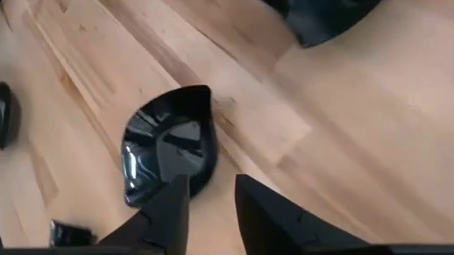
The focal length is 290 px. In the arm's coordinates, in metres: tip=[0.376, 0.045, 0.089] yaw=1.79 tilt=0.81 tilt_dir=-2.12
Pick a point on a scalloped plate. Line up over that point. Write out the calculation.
Scalloped plate: pixel (169, 149)
Spot straight below the gripper: (293, 185)
Offset right in the picture ~ -0.068 m
Offset up in the picture ~ 0.023 m
Picture right, in the arm's axes = (cos(yaw), sin(yaw)) = (cos(1.79), sin(1.79)) = (-0.217, 0.976)
Picture up, in the arm's axes = (-sin(yaw), cos(yaw)) = (-0.976, -0.217)
Move = offset right * picture right + offset up * picture up = -0.068 * (-0.217, 0.976) + 0.023 * (-0.976, -0.217) = (-0.008, -0.071) m
Goal = tip + move = (0.376, 0.045) + (-0.008, -0.071) = (0.368, -0.026) m
Length of the move = sqrt((-0.008)**2 + (-0.071)**2) = 0.071 m
Lined up already (within 0.02 m)? 0.071 >= 0.02, so no
